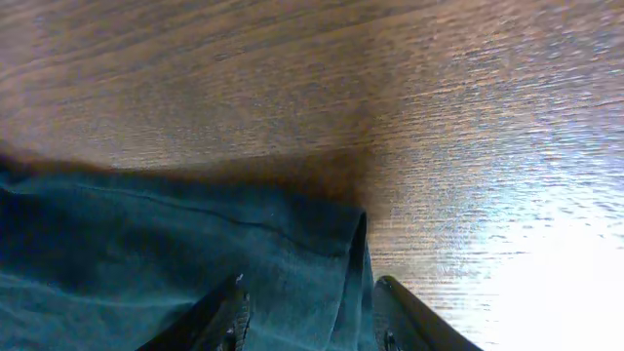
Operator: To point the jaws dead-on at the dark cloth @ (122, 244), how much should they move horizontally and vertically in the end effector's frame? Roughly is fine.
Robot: Left: 9 centimetres, down: 2 centimetres.
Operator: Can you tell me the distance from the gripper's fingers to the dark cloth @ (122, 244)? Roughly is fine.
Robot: 10 centimetres.
